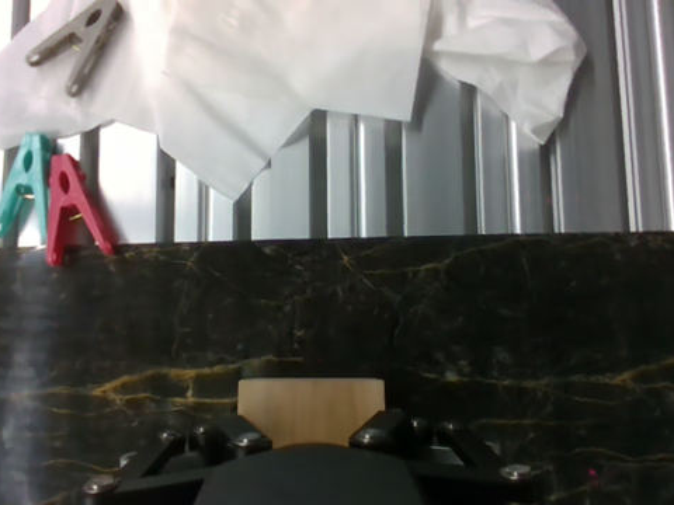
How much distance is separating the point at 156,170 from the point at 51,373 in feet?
0.38

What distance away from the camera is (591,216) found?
0.33 m

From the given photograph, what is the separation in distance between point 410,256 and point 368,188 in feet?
0.14

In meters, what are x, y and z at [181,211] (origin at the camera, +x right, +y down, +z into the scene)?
(-0.080, -0.021, 0.326)

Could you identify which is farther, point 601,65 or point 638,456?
point 601,65

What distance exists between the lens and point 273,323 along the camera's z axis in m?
0.32

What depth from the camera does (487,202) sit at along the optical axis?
0.33 meters

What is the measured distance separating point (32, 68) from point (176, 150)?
8.8 cm

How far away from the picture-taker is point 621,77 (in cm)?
34.0

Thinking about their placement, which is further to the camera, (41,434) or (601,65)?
(601,65)

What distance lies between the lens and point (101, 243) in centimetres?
31.3

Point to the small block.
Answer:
(306, 408)

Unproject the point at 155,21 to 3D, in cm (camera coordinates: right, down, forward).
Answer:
(-9.5, -12.0, 32.8)

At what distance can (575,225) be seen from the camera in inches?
13.00

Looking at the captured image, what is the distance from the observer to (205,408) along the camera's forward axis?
313 millimetres

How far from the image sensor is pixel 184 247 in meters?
0.32

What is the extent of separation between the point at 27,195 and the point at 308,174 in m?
0.14

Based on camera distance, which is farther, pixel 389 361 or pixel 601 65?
pixel 601 65
